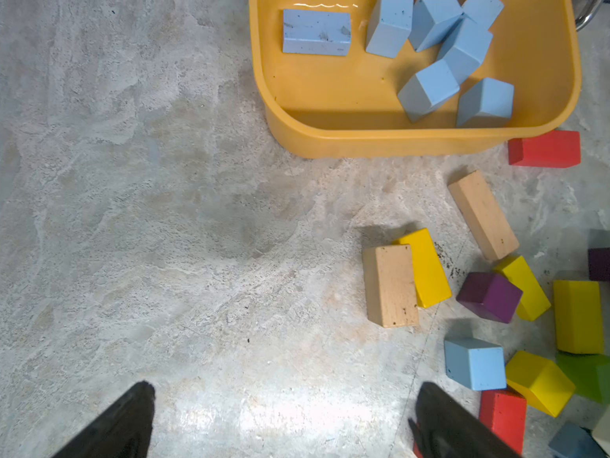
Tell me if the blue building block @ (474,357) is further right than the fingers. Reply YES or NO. YES
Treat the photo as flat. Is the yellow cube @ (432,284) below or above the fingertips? above
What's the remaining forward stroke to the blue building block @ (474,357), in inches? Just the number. 3.4
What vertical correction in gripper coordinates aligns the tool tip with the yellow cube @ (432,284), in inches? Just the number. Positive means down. 1.8
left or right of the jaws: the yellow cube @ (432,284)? right
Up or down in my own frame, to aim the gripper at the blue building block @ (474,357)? down
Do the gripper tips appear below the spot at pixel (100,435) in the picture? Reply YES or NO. NO
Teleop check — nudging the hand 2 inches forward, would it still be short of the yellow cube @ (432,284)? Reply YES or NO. YES
